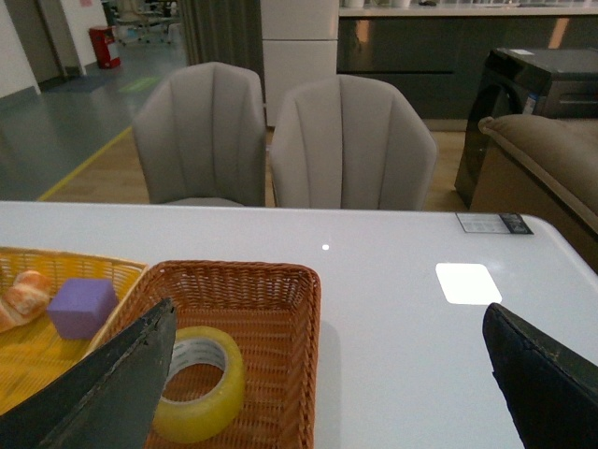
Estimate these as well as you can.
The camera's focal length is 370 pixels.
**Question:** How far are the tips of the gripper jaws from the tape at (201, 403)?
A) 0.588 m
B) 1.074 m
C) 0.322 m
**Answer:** C) 0.322 m

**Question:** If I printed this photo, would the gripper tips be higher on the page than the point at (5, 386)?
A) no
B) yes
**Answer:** B) yes

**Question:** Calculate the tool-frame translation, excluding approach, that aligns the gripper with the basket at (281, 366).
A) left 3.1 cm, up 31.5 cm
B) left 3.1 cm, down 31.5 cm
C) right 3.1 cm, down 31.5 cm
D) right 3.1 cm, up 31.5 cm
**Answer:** B) left 3.1 cm, down 31.5 cm

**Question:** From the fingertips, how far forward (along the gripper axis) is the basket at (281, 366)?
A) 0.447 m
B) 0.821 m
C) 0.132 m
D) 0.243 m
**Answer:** D) 0.243 m

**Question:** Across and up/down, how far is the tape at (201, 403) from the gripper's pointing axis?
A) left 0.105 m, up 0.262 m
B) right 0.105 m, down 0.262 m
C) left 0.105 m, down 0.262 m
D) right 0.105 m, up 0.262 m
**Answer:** C) left 0.105 m, down 0.262 m

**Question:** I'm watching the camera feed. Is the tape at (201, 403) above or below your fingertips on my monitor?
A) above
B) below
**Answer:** B) below

